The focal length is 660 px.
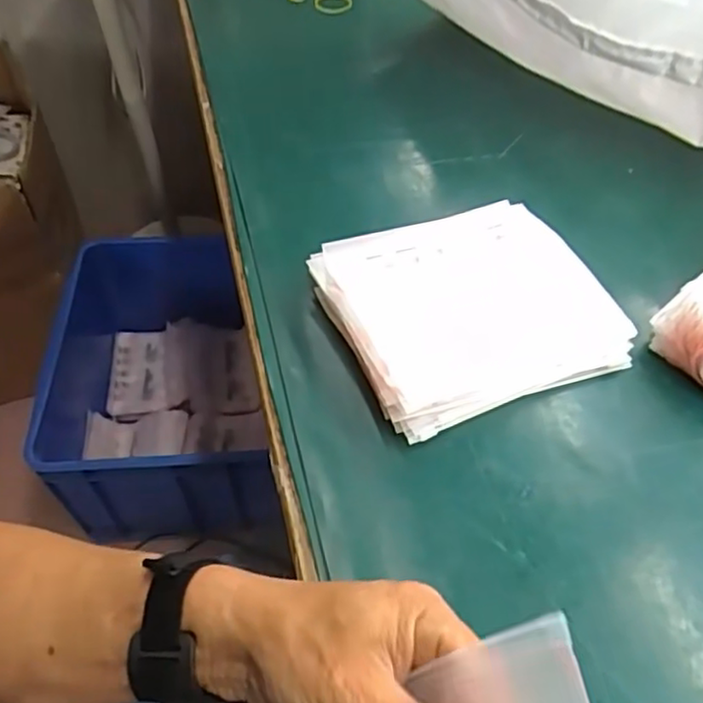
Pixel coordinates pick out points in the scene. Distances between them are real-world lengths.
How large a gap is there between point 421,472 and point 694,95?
1.420ft

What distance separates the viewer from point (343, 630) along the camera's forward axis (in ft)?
0.93

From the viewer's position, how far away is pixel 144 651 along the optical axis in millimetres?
307

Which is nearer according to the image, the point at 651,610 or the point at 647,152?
the point at 651,610

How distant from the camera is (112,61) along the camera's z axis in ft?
3.86

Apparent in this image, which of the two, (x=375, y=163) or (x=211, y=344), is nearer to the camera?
(x=375, y=163)

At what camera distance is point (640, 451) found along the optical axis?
45.2 cm

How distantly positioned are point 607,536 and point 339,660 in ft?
0.69

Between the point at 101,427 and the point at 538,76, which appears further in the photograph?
the point at 101,427

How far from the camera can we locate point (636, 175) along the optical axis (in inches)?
25.56

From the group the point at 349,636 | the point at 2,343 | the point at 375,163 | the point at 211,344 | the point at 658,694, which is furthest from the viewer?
the point at 211,344

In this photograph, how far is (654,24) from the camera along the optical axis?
1.861ft

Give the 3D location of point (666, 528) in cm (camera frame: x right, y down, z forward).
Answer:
(19.6, 11.0, 41.5)

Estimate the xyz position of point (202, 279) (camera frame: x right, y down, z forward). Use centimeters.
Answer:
(-28.7, -14.1, 127.5)

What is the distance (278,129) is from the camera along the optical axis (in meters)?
0.77

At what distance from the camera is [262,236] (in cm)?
56.4

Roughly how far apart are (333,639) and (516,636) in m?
0.07

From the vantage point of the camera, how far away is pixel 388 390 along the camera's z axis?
0.44 metres

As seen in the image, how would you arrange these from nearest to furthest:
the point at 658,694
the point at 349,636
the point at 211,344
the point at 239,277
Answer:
the point at 349,636 < the point at 658,694 < the point at 239,277 < the point at 211,344

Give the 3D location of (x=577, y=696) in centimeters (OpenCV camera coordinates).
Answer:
(8.1, 12.4, 24.1)

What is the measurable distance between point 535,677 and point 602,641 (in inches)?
5.71

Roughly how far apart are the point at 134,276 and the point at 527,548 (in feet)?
3.46

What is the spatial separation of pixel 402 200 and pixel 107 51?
83.6cm
